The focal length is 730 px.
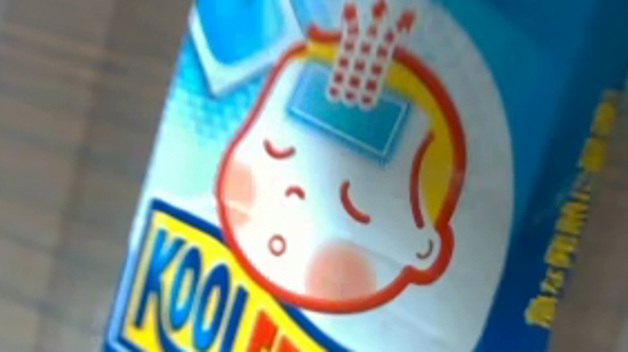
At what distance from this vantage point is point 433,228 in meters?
0.133

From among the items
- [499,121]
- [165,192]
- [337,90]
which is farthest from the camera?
[165,192]

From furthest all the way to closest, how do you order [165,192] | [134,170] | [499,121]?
[134,170] > [165,192] > [499,121]

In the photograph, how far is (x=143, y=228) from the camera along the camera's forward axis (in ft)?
0.587

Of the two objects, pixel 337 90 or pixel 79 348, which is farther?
pixel 79 348

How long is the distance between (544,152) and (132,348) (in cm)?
11.0

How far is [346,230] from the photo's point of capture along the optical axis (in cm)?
14.4

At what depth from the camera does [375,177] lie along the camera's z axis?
0.142 metres

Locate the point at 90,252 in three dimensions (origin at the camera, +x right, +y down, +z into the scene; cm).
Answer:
(-6.6, 2.3, 21.1)

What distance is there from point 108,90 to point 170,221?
0.183ft

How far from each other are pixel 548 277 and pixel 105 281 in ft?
0.445

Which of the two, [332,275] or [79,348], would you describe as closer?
[332,275]

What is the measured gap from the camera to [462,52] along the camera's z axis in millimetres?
135

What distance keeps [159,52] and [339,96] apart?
0.079 meters

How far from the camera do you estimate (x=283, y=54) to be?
16.1 centimetres

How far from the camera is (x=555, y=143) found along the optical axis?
12.3 centimetres

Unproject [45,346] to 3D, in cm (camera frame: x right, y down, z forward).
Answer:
(-8.1, 5.1, 21.2)

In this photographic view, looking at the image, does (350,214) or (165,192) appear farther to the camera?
(165,192)

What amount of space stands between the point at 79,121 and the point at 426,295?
0.124 meters

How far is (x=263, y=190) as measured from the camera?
0.158 meters

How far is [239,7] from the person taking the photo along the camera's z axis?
6.72 inches

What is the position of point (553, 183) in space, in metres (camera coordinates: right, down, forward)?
(0.040, 0.002, 0.123)
